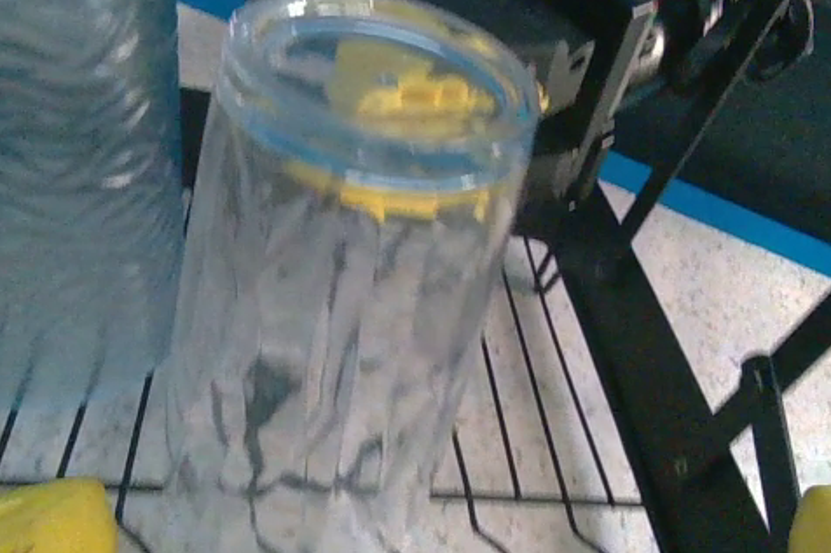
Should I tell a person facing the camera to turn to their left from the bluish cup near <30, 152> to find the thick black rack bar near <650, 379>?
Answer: Yes.
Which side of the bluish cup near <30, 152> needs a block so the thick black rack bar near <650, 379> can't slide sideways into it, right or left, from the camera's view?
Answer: Right.
